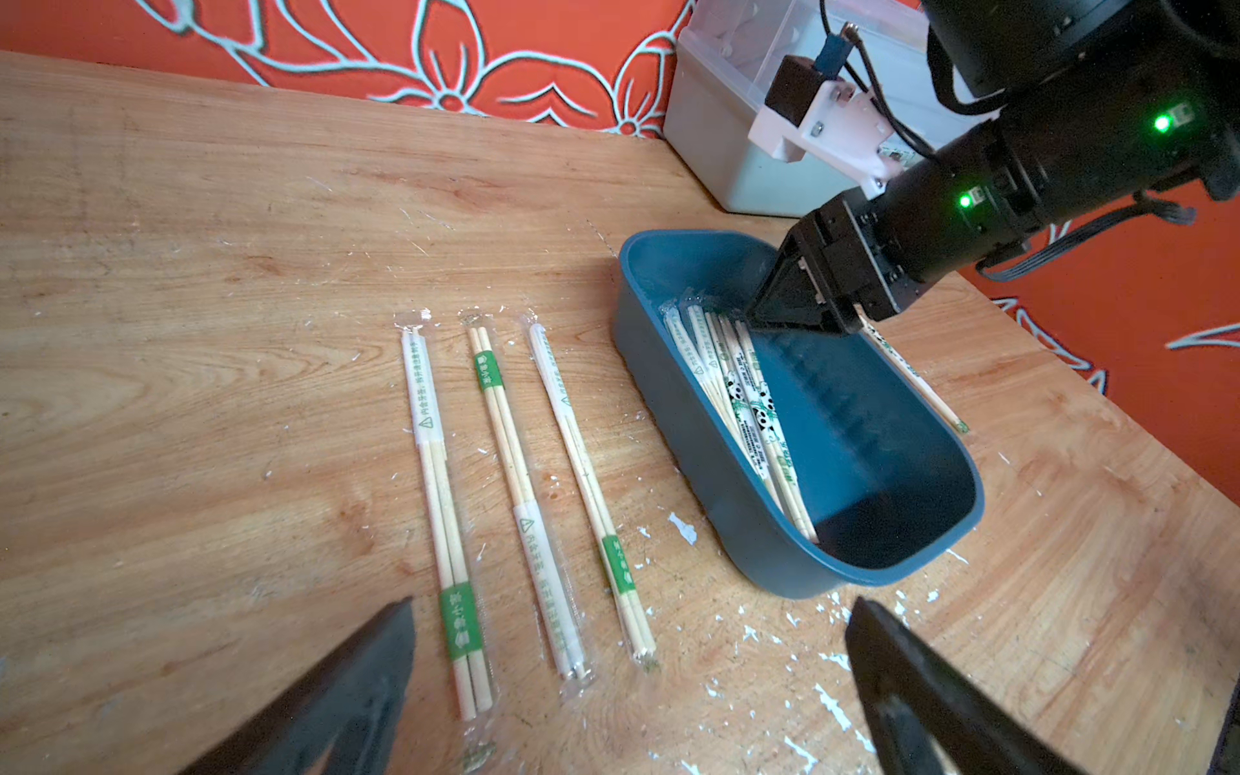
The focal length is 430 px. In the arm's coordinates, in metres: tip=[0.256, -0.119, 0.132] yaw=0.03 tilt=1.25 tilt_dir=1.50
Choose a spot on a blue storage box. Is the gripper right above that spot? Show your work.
Blue storage box: at (885, 464)
Spot straight below the gripper: (542, 716)
Offset right in the image: about 0.217 m
Offset up in the image: about 0.139 m
Image right, in the arm's axes = (cos(yaw), sin(yaw)) = (cos(0.03), sin(0.03)) = (1.000, 0.030)
Image up, in the arm's axes = (-sin(yaw), cos(yaw)) = (-0.030, 1.000)
Move = offset right * image right + offset up * image up = 0.217 * (1.000, 0.030) + 0.139 * (-0.030, 1.000) = (0.213, 0.146) m
New position = tip + move = (0.256, -0.119) + (0.213, 0.146) = (0.469, 0.027) m
Distance to move = sqrt(0.213^2 + 0.146^2) = 0.258 m
Lined up (within 0.02 m)? 0.258 >= 0.02, so no
